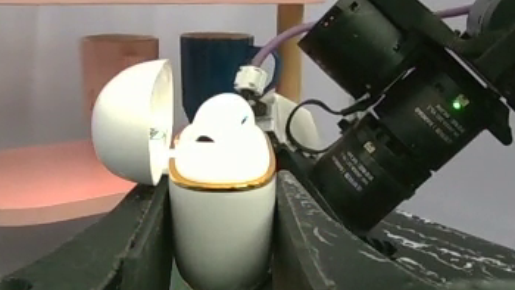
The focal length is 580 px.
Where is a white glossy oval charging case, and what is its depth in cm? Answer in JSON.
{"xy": [219, 164], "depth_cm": 11.7}
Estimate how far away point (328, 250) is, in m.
0.09
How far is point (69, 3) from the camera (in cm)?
41.9
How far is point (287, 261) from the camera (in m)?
0.10
